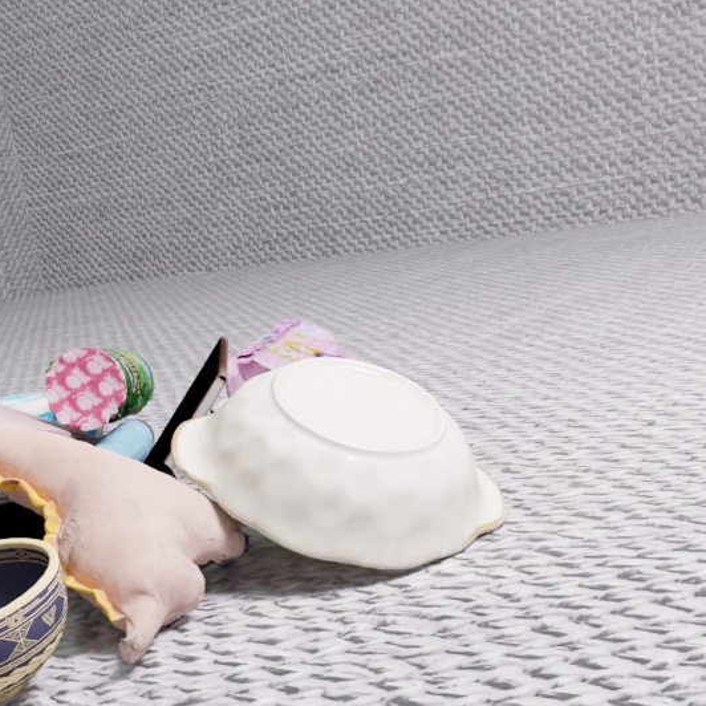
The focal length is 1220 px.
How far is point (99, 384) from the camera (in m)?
1.105
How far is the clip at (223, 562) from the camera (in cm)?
80.9
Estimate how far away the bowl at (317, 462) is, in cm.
77.0
